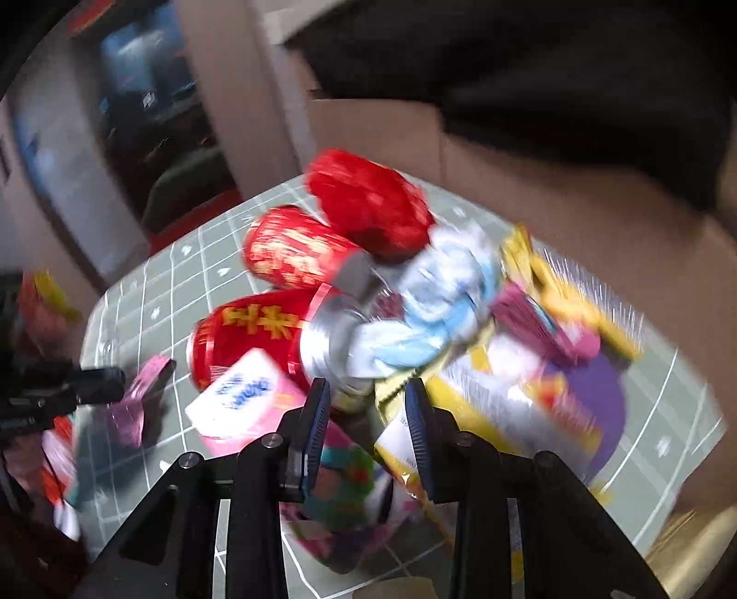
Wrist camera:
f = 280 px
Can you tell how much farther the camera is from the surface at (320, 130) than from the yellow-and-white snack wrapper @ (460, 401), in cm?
46.5
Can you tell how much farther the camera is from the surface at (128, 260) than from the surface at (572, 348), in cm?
129.6
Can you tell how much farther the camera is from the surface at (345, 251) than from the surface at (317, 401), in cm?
8.6
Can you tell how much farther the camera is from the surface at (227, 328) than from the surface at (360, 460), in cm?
3.4
